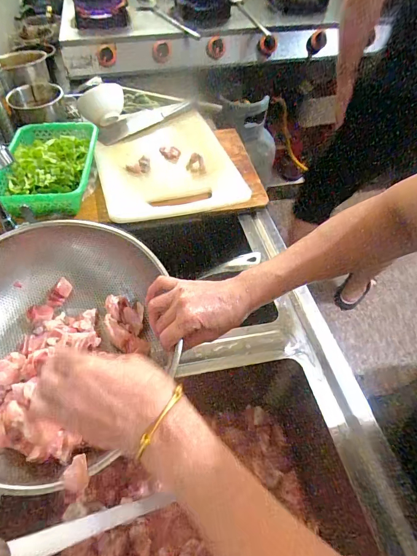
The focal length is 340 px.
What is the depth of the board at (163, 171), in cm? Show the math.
Endpoints: (105, 207), (234, 164)
True size ~ 31.3 cm
Size in the image = sqrt((234 - 105)**2 + (207 - 164)**2) = 136 px
Distance = focal length * true size / size in the image = 340 * 31.3 / 136 = 78.2 cm
